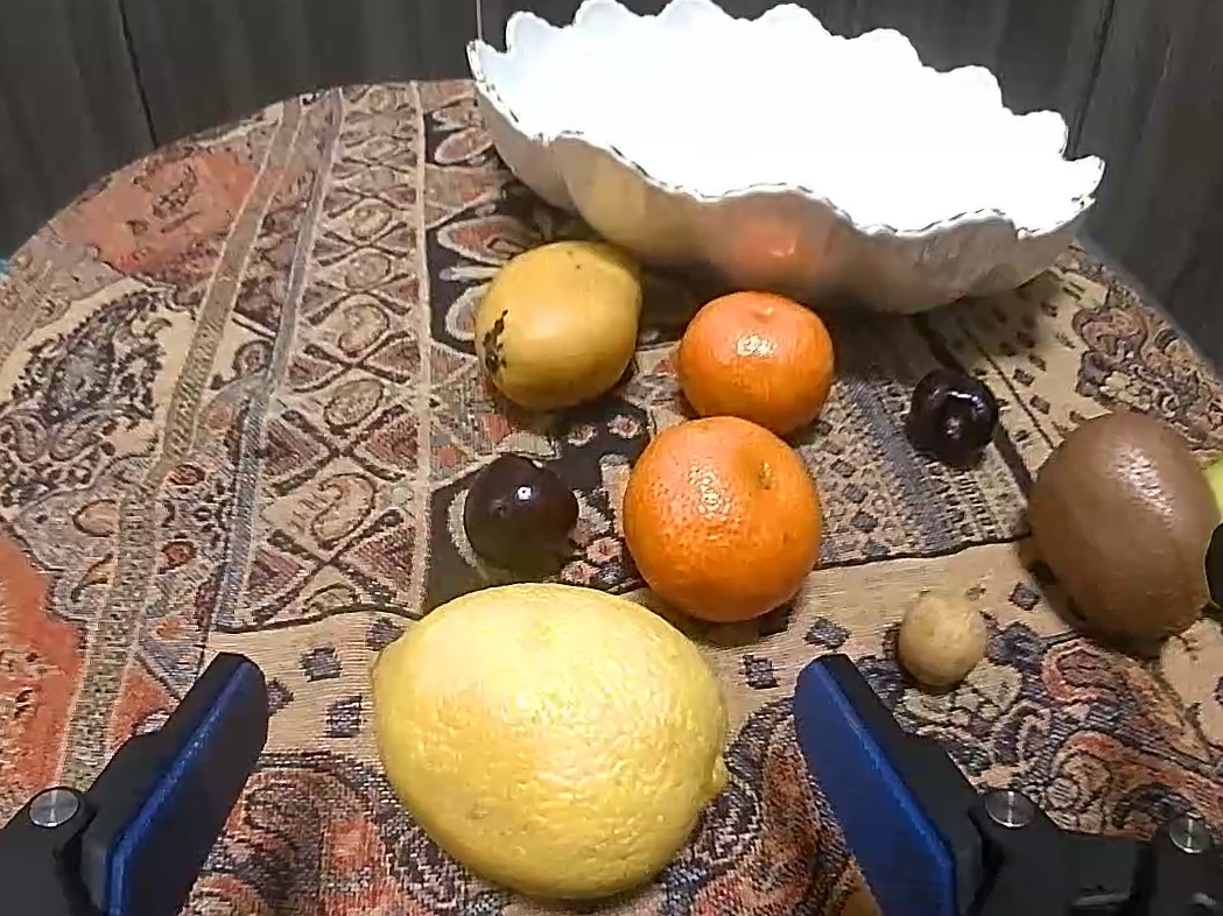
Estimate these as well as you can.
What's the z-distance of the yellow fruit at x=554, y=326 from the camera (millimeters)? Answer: about 194 mm
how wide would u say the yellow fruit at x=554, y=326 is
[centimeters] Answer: about 4.8 cm
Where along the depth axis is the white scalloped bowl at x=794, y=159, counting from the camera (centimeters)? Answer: about 32.8 cm
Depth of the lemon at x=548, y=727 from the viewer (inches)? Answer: about 3.9 in
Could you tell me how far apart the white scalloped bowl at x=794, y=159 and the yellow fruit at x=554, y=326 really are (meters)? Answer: about 0.221 m
